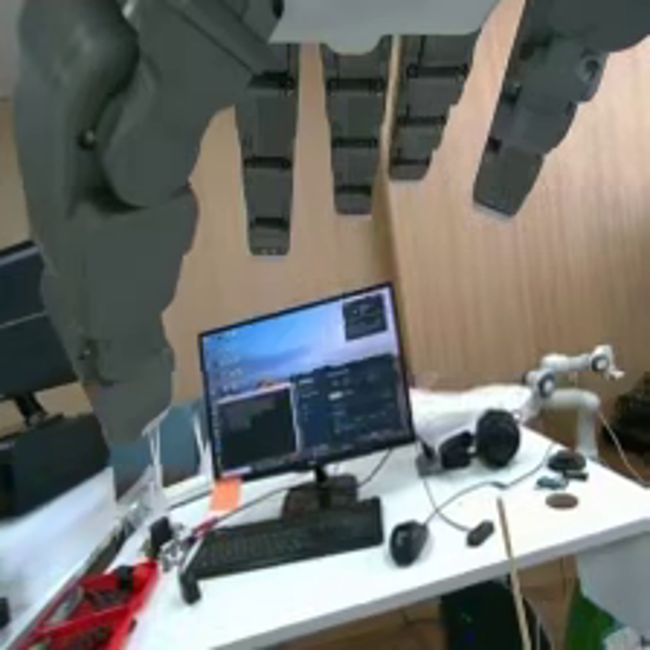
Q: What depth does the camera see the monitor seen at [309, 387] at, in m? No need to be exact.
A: 1.04 m
